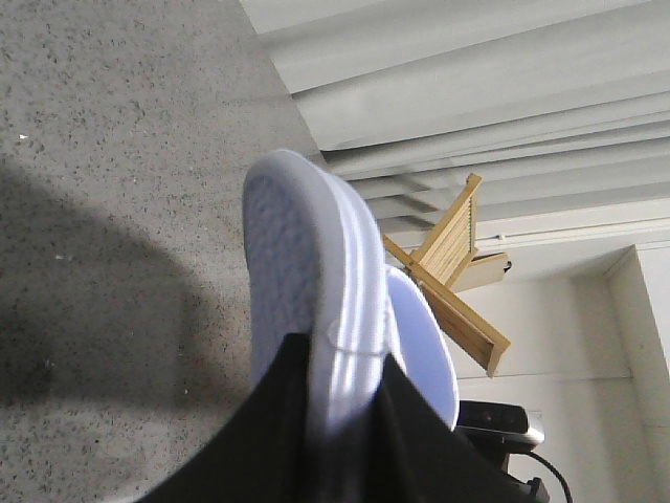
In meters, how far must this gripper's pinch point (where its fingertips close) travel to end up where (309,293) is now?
0.020

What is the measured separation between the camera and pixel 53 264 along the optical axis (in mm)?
265

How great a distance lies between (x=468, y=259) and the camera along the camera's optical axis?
52.26 inches

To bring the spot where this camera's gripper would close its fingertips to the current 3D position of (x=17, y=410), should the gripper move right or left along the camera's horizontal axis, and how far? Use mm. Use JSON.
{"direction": "left", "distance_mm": 142}

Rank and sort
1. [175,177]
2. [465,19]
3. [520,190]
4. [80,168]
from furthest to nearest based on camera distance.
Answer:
[520,190] → [465,19] → [175,177] → [80,168]

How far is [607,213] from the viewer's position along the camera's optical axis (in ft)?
4.227

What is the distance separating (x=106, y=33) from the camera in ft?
1.084

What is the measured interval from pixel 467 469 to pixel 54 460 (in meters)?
0.252

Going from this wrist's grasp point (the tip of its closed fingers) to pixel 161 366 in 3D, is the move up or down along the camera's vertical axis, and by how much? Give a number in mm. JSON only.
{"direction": "down", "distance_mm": 59}

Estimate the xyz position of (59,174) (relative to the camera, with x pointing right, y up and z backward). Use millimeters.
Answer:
(-146, 30, -275)

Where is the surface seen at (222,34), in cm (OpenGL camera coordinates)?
(-11.4, 19.8, -52.3)

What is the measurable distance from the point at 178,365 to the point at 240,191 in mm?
204

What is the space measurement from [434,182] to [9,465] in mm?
967

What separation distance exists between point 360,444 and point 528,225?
1343 mm

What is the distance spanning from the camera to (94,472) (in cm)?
27.8

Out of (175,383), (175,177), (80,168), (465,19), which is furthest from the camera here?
(465,19)

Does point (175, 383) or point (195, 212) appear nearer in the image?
point (175, 383)

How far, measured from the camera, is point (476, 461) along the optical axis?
0.071 m

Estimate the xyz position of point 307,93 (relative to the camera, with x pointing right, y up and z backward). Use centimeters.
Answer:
(-4.3, 20.6, -77.9)

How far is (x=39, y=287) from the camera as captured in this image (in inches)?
10.00

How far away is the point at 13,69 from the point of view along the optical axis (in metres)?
0.253

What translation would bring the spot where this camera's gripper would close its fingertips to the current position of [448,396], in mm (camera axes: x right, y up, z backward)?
(53, -44, -124)

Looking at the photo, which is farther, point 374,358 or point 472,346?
point 472,346

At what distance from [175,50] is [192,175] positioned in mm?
100

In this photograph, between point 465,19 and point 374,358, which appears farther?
point 465,19

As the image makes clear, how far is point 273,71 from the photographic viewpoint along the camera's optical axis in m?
0.680

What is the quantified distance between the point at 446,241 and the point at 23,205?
2.831 ft
